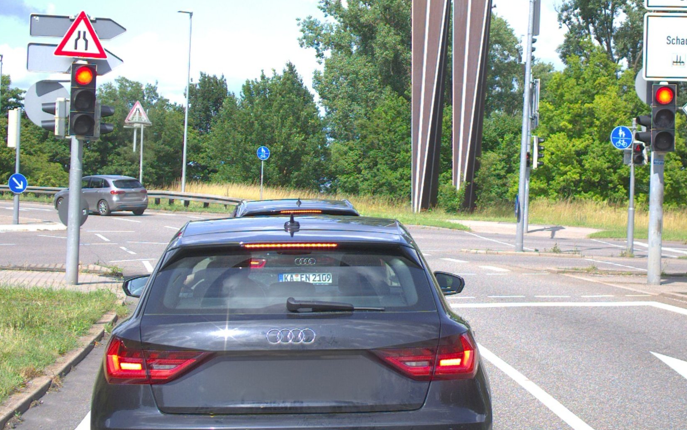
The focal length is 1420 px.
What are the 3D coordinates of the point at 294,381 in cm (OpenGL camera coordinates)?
(-20, -66, -574)

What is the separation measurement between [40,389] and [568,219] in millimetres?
47431

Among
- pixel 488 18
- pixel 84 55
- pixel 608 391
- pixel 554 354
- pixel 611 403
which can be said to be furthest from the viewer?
pixel 488 18

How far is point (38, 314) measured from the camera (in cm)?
1467

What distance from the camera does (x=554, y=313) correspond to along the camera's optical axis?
1778cm

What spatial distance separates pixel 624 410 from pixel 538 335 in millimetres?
5202

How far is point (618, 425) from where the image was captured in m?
9.47

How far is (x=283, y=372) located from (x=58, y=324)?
31.7 ft

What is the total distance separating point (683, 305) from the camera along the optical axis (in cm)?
1887

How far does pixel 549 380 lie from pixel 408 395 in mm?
6024

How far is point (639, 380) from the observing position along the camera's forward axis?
11.8 m

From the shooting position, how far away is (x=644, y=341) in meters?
14.6

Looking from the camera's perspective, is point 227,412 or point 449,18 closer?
point 227,412

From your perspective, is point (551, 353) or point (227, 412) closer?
point (227, 412)

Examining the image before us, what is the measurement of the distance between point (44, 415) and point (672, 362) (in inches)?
229

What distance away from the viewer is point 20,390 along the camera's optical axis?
1021cm

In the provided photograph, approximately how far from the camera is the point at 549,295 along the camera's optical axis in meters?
20.6

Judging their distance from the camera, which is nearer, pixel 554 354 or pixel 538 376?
pixel 538 376

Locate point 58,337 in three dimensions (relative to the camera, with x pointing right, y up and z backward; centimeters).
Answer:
(-273, -117, -1364)

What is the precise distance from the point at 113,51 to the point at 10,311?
7281 mm

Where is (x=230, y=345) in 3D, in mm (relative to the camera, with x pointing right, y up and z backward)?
(-462, -526, -5805)

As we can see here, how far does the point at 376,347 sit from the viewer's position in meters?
5.67

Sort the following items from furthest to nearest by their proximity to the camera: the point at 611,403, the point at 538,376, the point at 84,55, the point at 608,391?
the point at 84,55 → the point at 538,376 → the point at 608,391 → the point at 611,403
